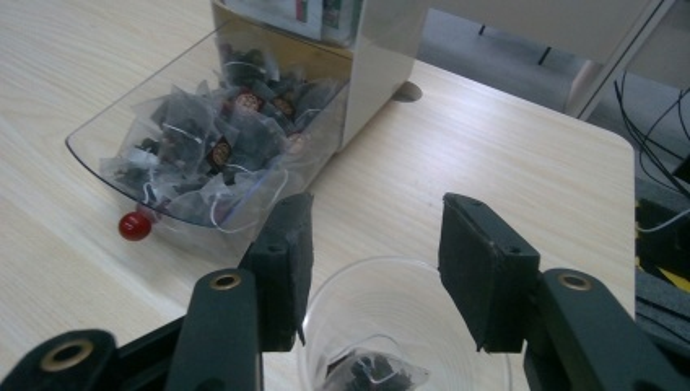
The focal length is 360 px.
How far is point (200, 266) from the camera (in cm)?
22.9
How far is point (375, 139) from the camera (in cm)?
33.5
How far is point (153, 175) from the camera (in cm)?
22.8
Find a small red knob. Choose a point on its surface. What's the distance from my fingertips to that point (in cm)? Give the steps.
Where the fingertips would meet: at (372, 216), depth ≈ 11.2 cm
Small red knob: at (135, 224), depth ≈ 20.4 cm
Forward = object depth − fingertip depth = 20.4 − 11.2 = 9.2 cm
Right of the fingertips ≈ -13.0 cm
Down from the fingertips ≈ 1.0 cm
Distance = √(forward² + right² + down²) = √(9.2² + (-13.0)² + 1.0²) = 16.0 cm
